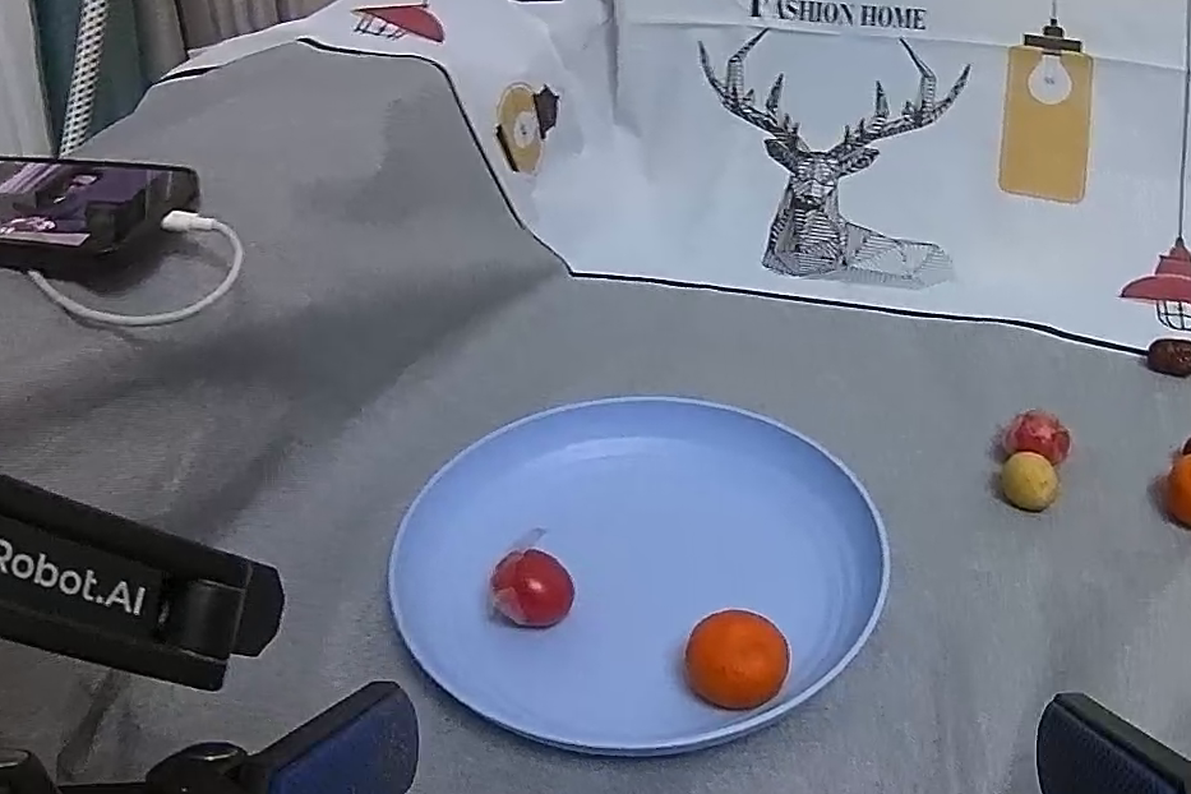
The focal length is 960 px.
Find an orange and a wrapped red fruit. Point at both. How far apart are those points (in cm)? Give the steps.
Orange: at (735, 659), depth ~ 32.9 cm
Wrapped red fruit: at (531, 589), depth ~ 35.5 cm
Gap across the image ~ 8.0 cm
Depth gap = 35.5 - 32.9 = 2.6 cm
Total distance = sqrt(gap across the image**2 + depth gap**2) = sqrt(8.0**2 + 2.6**2) = 8.4 cm
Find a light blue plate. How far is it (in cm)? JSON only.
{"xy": [612, 461], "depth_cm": 44.1}
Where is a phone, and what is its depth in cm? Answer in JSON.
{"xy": [44, 212], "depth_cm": 31.1}
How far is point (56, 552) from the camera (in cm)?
9.9
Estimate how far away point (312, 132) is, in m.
0.43
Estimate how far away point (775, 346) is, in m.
0.54
